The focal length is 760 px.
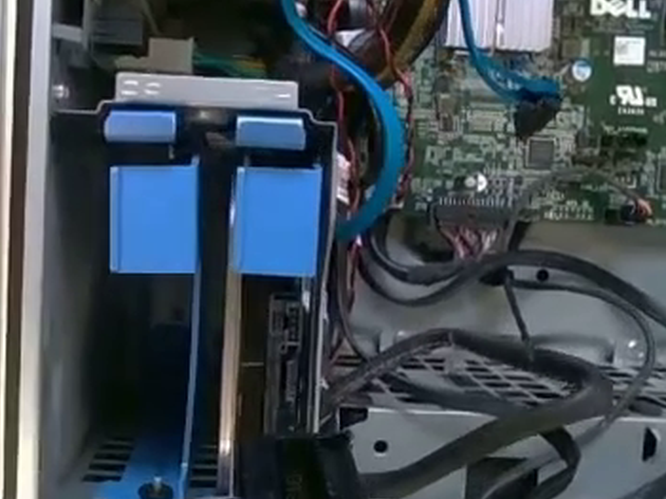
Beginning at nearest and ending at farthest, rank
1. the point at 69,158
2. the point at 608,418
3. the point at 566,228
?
the point at 69,158, the point at 608,418, the point at 566,228

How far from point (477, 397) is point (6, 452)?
0.545 feet

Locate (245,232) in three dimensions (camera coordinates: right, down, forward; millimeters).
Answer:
(-21, -4, 182)

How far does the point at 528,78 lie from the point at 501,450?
0.158 m

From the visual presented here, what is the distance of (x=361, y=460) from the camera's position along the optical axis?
24.8 centimetres

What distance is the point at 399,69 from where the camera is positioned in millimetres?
268

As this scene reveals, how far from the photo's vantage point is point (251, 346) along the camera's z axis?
19.0 cm

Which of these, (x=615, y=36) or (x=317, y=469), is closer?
(x=317, y=469)

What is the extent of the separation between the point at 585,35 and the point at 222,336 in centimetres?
22.1

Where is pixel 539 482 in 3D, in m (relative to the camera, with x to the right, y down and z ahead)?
(0.066, 0.076, 0.256)

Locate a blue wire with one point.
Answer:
(391, 141)

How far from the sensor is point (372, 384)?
27.6cm

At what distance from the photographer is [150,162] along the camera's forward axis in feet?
0.596

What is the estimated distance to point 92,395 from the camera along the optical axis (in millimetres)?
251

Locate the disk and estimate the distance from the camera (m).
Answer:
[281,363], 0.190 m

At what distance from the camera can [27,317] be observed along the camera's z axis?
0.539 ft

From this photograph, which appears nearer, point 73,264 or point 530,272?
point 73,264

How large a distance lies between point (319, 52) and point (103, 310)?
0.372 feet

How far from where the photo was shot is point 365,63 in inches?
10.53
